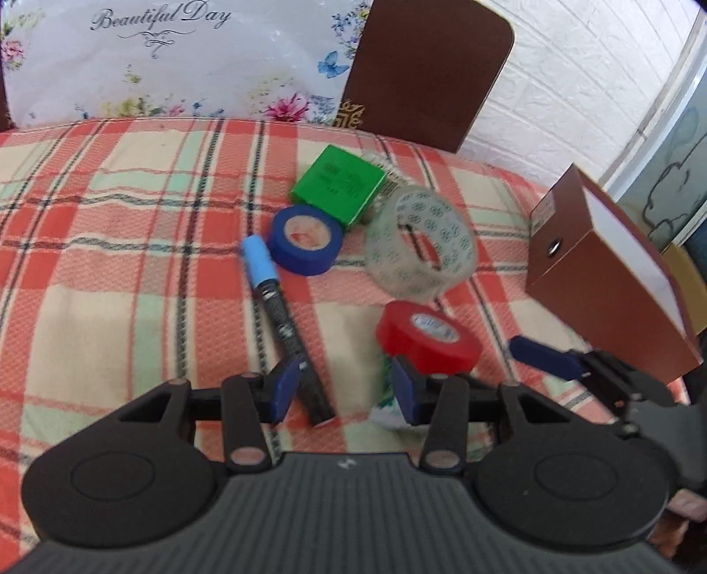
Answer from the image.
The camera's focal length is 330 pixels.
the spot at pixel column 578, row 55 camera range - 34.3 centimeters
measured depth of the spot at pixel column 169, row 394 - 8.2 centimeters
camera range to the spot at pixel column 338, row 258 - 26.2 centimeters
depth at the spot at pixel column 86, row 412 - 13.2 centimeters
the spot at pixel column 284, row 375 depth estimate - 11.4 centimeters
